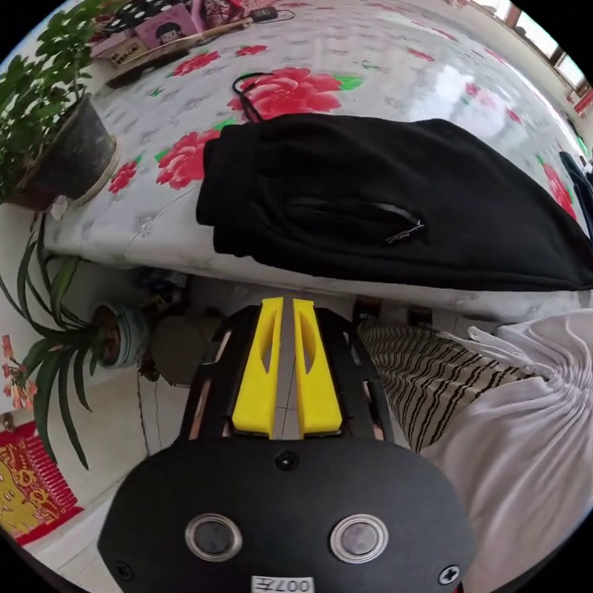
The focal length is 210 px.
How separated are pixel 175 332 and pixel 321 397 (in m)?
0.900

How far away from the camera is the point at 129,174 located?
0.300m

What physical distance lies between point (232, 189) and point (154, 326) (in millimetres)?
910

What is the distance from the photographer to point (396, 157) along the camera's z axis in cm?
23.0

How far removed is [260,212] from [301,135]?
4.42 inches

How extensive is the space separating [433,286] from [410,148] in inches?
8.15

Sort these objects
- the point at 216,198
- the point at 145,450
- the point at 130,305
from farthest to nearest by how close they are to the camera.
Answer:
1. the point at 145,450
2. the point at 130,305
3. the point at 216,198

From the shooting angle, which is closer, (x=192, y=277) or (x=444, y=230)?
(x=444, y=230)

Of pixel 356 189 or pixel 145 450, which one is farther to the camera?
pixel 145 450

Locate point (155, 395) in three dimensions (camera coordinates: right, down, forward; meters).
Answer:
(-1.037, 0.728, 1.195)

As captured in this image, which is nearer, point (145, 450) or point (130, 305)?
point (130, 305)

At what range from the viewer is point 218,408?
0.204ft

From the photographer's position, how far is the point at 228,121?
0.291m

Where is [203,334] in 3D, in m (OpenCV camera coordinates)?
(-0.384, 0.157, 0.787)

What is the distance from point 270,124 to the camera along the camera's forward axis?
208mm

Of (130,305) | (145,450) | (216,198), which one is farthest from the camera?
(145,450)

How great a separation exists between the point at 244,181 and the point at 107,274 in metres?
0.893

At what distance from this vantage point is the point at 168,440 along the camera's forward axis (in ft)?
3.881

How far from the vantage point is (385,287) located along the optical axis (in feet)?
0.897

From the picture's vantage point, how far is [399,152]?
0.231 metres

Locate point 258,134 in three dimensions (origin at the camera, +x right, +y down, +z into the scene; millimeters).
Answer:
(-46, -200, 206)

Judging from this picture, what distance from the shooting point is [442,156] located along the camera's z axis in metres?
0.229

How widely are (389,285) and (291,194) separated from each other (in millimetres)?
178
